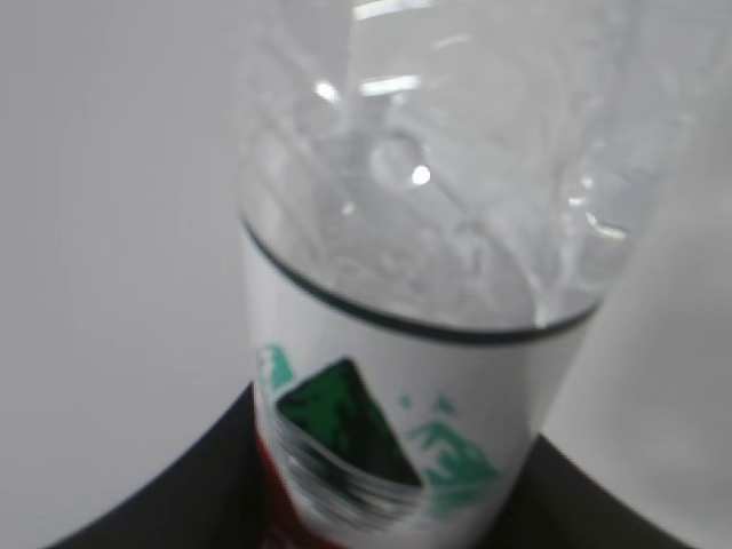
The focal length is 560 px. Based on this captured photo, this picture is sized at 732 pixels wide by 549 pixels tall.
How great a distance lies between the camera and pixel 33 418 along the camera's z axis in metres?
0.285

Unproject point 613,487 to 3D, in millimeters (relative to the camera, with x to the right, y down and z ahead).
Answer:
(130, 122, 298)

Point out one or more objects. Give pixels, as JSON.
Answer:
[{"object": "bottle", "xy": [423, 344]}]

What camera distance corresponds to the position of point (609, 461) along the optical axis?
0.300 meters

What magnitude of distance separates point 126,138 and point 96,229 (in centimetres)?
5.5

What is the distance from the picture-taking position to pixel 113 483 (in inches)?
11.33

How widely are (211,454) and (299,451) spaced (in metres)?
0.020

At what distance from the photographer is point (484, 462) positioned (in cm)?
9.9

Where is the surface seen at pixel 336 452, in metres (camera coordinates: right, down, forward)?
(-0.004, 0.025, 0.072)

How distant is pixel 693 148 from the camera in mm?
236

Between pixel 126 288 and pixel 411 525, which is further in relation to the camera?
pixel 126 288

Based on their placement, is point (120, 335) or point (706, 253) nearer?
point (706, 253)

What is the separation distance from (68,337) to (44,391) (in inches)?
1.13

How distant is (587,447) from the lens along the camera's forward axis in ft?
1.036

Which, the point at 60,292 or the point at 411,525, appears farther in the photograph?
the point at 60,292

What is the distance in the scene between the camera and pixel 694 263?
0.789 feet

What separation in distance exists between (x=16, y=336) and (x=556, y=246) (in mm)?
282

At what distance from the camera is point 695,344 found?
0.243m
